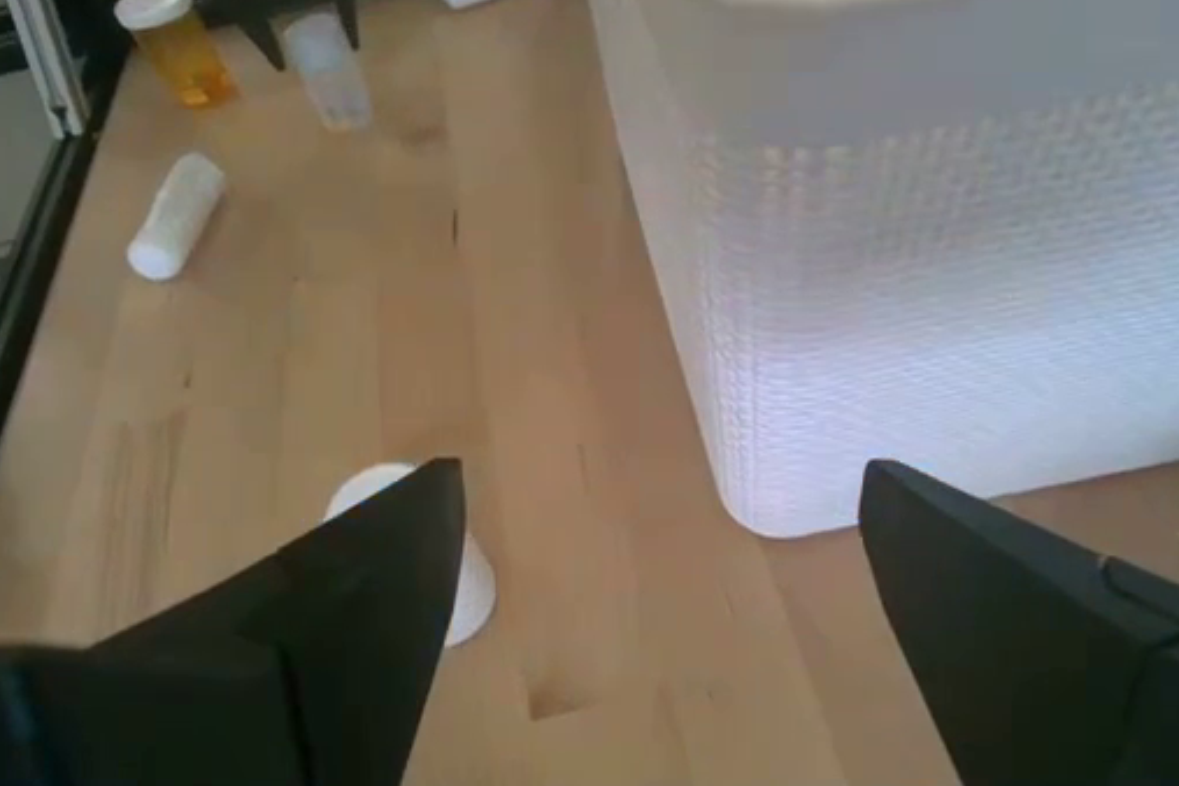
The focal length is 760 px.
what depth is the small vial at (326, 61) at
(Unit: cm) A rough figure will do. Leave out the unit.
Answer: 44
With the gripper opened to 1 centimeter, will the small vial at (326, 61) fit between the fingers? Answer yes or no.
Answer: no
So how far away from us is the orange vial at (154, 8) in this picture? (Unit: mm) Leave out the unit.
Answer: 465
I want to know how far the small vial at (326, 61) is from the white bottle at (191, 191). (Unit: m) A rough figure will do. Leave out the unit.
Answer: 0.11
